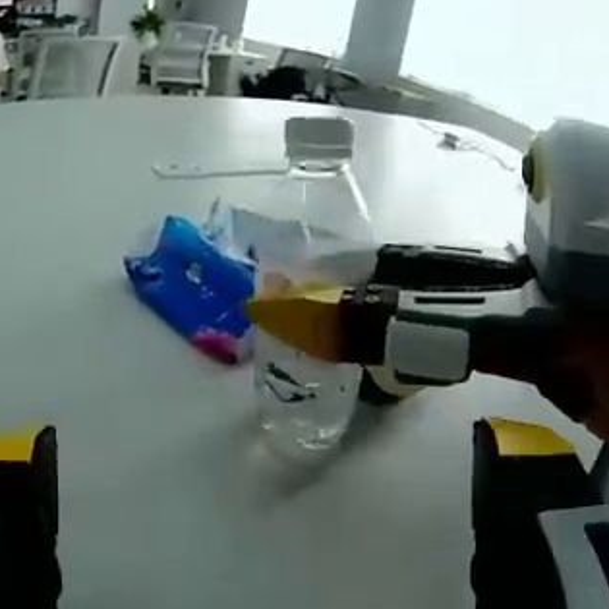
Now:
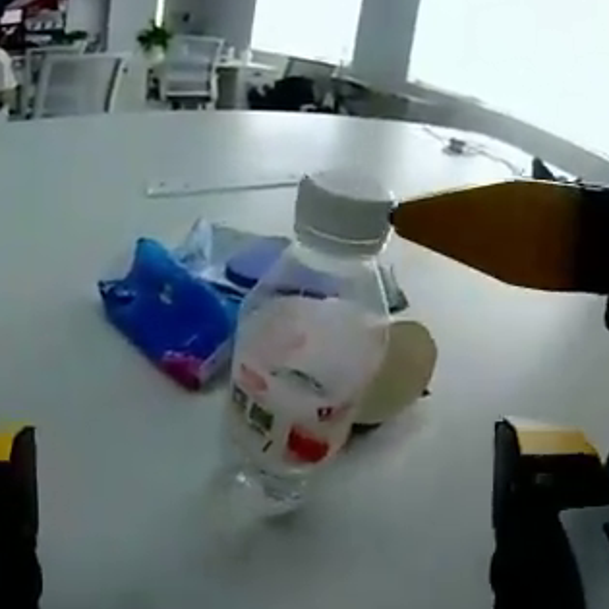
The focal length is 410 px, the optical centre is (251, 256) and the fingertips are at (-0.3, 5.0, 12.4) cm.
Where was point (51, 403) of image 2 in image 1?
[77, 384]
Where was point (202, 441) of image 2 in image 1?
[240, 415]
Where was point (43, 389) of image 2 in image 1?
[68, 370]
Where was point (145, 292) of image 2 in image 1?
[173, 270]
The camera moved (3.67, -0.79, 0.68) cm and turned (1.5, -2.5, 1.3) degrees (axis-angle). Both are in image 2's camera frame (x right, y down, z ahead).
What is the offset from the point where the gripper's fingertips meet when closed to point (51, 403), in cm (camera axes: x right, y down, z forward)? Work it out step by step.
In image 1: (77, 384)
Lens distortion: too large to triangulate
Depth ≈ 23.5 cm
Right of the camera ≈ -13.3 cm
Down from the camera ≈ 9.7 cm
Offset = (right, down, depth) - fingertips = (-13.3, 9.7, 23.5) - (-0.3, 5.0, 12.4) = (-13.0, 4.7, 11.1) cm
Between the fingers? no
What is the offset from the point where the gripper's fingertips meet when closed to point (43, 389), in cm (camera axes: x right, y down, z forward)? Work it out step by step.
In image 1: (68, 370)
Lens distortion: too large to triangulate
Depth ≈ 24.4 cm
Right of the camera ≈ -14.3 cm
Down from the camera ≈ 9.1 cm
Offset = (right, down, depth) - fingertips = (-14.3, 9.1, 24.4) - (-0.3, 5.0, 12.4) = (-14.0, 4.1, 12.0) cm
Between the fingers? no
